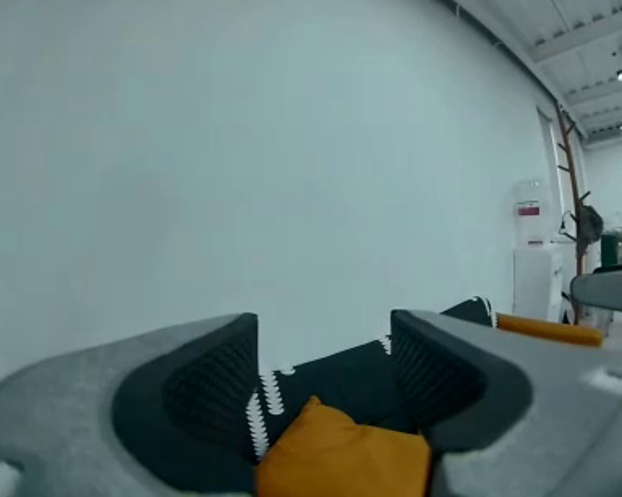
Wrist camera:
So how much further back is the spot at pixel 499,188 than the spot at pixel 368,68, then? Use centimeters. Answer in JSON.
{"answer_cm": 46.4}
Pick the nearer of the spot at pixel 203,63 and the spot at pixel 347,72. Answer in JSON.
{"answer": "spot at pixel 203,63"}
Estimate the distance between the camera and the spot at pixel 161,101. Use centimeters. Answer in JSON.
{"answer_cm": 58.6}
